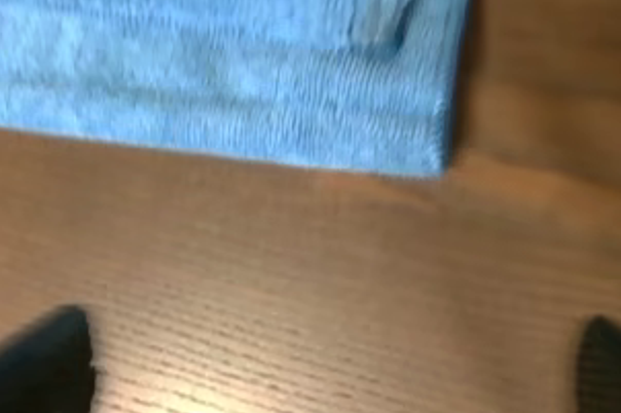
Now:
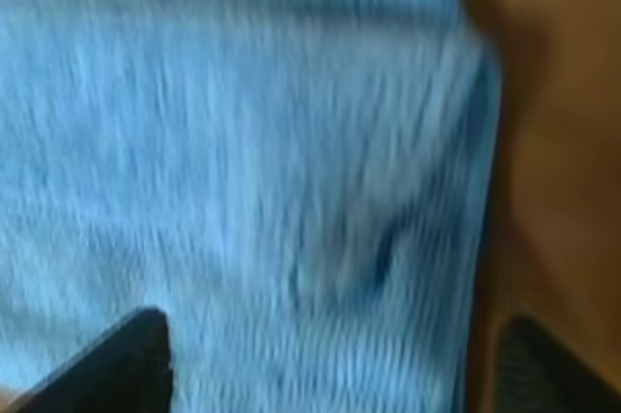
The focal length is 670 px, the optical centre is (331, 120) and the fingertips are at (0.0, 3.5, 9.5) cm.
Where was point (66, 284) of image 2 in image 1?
[168, 68]
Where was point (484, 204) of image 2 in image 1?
out of view
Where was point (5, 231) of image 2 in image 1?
[113, 36]
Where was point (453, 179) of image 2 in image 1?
out of view
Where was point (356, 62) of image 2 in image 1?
out of view
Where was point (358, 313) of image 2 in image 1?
[387, 61]
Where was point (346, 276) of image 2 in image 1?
[380, 35]
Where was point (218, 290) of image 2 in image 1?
[288, 58]
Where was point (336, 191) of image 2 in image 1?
out of view
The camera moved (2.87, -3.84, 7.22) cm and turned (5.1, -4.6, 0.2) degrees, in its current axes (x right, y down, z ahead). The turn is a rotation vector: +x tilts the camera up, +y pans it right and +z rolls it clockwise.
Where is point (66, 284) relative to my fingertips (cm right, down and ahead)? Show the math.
In image 1: (168, 68)
Lens distortion: small
Without the rotation = (168, 68) rotated by (-5.1, 4.6, -0.2) degrees = (224, 129)
Shift in x = 224 − 66 = 158 px
Pixels from centre = 224 − 331 = -107 px
Depth = (focal length × move right − pixels from centre × move ahead) / shift = (670 × 2.87 − (-107) × 7.22) / 158 = (1922.9 − (-772.54)) / 158 = 2695.44 / 158 = 17.1 cm
Right of the camera = (x − centre x) × depth / focal length = (66 − 331) × 17.1 / 670 = -6.8 cm
Down from the camera = (y − centre y) × depth / focal length = (284 − 120) × 17.1 / 670 = 4.2 cm
Offset = (right, down, depth) − fingertips = (-6.8, 4.2, 17.1) − (0.0, 3.5, 9.5) = (-6.8, 0.7, 7.6) cm
Between the fingers? no
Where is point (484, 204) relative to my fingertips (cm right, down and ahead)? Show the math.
In image 1: out of view, so can't triangulate
Estimated depth ≈ 14.1 cm
Right of the camera = (x − centre x) × depth / focal length = (484 − 331) × 14.1 / 670 = 3.2 cm
Down from the camera = (y − centre y) × depth / focal length = (204 − 120) × 14.1 / 670 = 1.8 cm
Offset = (right, down, depth) − fingertips = (3.2, 1.8, 14.1) − (0.0, 3.5, 9.5) = (3.2, -1.7, 4.6) cm
Between the fingers? no
